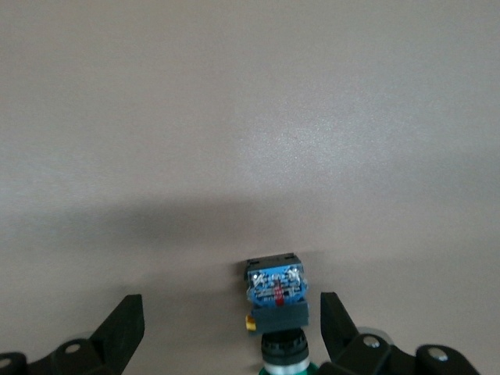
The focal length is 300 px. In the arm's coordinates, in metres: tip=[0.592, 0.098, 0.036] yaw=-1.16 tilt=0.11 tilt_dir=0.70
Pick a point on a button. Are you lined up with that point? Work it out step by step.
Button: pixel (277, 301)
Where the gripper would land: (237, 276)
Gap right in the image ≈ 0.026 m
Gap up in the image ≈ -0.007 m
Image right, in the arm's axes = (cos(yaw), sin(yaw)) = (cos(-1.16), sin(-1.16)) = (0.399, -0.917)
Image up, in the arm's axes = (-sin(yaw), cos(yaw)) = (0.917, 0.399)
Move = gap right × image right + gap up × image up = 0.026 × (0.399, -0.917) + (-0.007) × (0.917, 0.399) = (0.004, -0.027) m
Goal = tip + move = (0.592, 0.098) + (0.004, -0.027) = (0.596, 0.071) m
Distance to move = √(0.004² + (-0.027)²) = 0.027 m
Lined up (within 0.02 m)? 0.027 ≥ 0.02, so no
